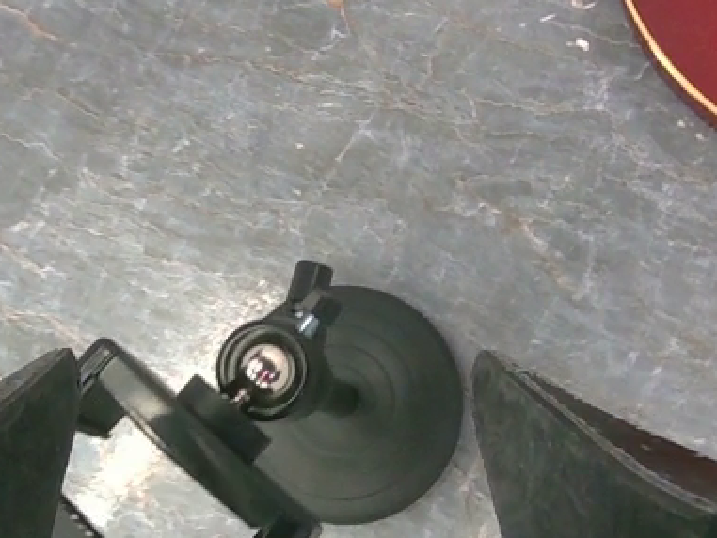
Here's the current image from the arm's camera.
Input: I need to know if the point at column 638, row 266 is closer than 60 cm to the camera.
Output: Yes
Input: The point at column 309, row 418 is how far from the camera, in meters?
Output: 0.342 m
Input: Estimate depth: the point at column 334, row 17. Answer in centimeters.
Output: 41.2 cm
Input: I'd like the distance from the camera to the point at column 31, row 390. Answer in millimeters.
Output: 117 mm
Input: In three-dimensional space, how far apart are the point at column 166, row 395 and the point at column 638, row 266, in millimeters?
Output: 259 mm
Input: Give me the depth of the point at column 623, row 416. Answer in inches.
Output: 13.7 in
